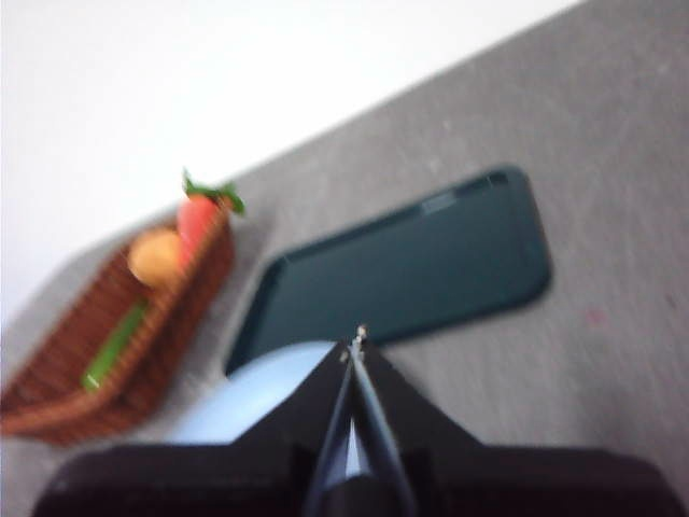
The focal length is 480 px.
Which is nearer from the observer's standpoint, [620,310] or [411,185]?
[620,310]

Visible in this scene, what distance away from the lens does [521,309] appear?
0.985ft

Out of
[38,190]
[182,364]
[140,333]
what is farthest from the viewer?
[38,190]

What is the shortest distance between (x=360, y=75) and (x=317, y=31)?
84mm

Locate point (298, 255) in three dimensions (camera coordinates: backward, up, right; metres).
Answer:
(-0.495, 0.001, -0.056)

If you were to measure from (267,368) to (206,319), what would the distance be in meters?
0.180

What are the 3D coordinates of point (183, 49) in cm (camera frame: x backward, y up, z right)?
(-71.4, 30.5, -24.8)

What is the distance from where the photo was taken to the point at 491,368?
279 mm

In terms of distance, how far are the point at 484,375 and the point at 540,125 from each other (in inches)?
10.92

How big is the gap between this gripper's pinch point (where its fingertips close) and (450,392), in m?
0.173

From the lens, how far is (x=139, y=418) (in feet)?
1.343

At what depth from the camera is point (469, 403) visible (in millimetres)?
268

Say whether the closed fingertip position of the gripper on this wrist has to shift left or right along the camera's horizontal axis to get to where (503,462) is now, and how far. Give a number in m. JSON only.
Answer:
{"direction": "right", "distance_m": 0.016}

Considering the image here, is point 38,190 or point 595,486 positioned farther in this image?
point 38,190

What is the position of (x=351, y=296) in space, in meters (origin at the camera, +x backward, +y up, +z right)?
(-0.396, -0.033, -0.001)

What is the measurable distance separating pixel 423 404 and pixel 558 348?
0.660 feet

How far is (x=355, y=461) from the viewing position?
23.5 centimetres

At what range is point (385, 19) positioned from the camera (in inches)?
26.00

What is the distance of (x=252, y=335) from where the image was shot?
16.86 inches

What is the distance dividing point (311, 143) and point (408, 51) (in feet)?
0.661

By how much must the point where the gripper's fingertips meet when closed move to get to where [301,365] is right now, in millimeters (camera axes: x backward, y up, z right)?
(-210, -45, -36)

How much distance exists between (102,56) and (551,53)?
0.632m

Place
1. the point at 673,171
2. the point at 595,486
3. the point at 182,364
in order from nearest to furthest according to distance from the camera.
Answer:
the point at 595,486 < the point at 673,171 < the point at 182,364

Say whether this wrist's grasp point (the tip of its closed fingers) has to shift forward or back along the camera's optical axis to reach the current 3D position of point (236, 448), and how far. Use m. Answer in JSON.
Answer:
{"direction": "back", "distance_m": 0.066}

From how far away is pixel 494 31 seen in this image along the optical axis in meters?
0.657

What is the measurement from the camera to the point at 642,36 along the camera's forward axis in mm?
483
